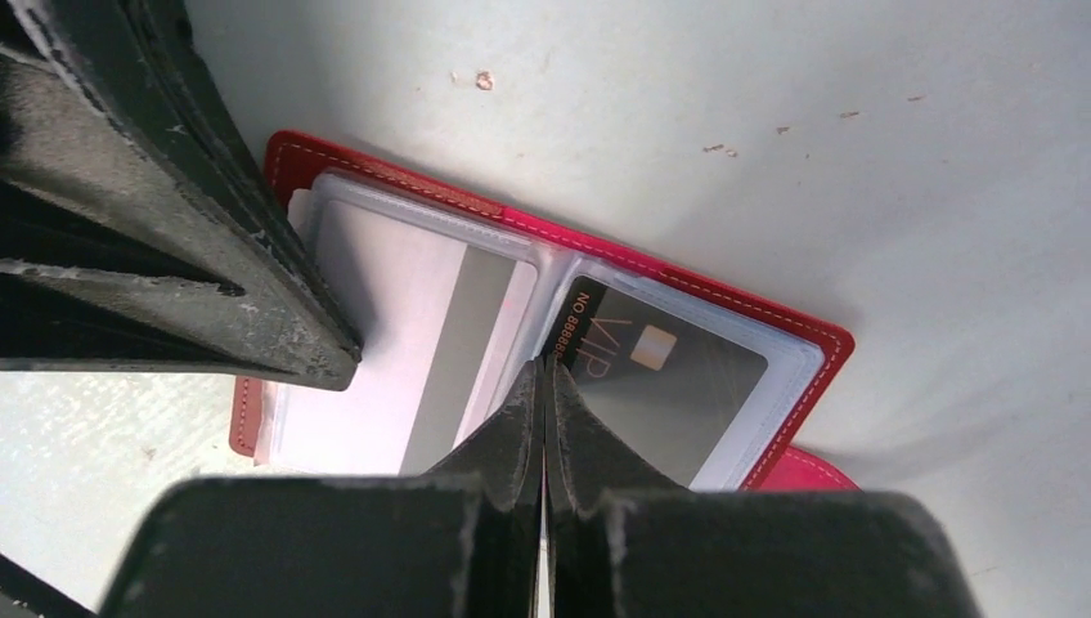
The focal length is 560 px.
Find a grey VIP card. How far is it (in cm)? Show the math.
Position in the image: (664, 376)
Endpoints: (558, 315), (729, 425)
Apparent size = √((729 - 558)² + (425 - 315)²) = 203 px
Physical size ≈ 5.6 cm
Distance from the camera = focal length · physical size / apparent size = 560 · 5.6 / 203 = 15.4 cm
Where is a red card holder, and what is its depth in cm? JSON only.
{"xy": [301, 155], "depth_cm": 13.3}
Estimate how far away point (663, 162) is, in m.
0.135
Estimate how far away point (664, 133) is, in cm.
13.2
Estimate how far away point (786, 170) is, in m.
0.134
